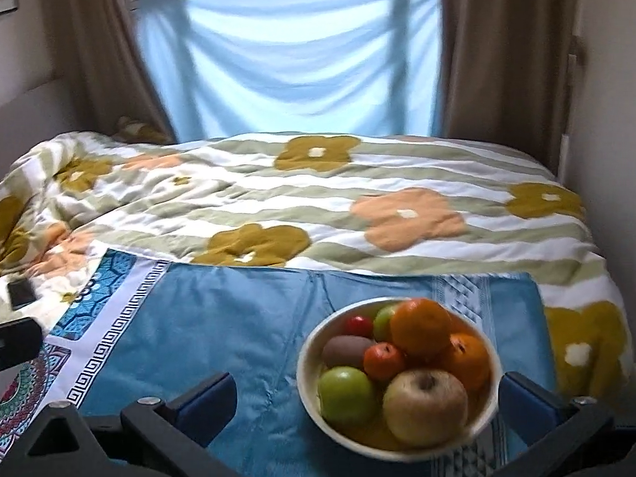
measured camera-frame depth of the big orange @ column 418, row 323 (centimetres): 37.1
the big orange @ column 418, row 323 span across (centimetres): 5.6
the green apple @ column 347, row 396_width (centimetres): 4.9
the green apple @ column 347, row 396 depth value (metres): 0.350
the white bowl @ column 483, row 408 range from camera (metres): 0.362
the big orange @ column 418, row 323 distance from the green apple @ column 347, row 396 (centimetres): 9.1
